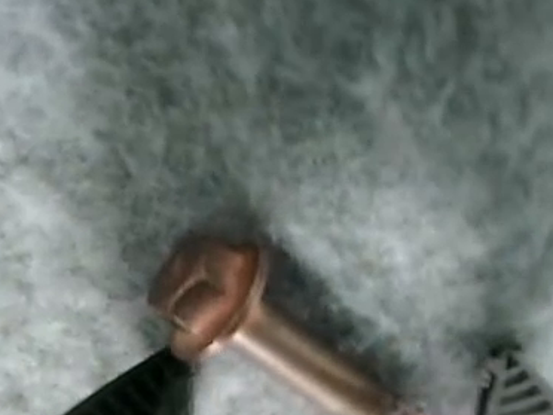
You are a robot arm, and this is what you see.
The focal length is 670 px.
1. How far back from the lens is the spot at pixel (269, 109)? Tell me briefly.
Looks like 110 millimetres.
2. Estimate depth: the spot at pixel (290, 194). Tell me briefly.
Somewhere near 115 millimetres.
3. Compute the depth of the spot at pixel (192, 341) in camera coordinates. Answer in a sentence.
It's about 115 millimetres away.
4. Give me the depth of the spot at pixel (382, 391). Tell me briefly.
About 127 millimetres from the camera.
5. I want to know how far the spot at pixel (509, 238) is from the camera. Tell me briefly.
Roughly 120 millimetres from the viewpoint.
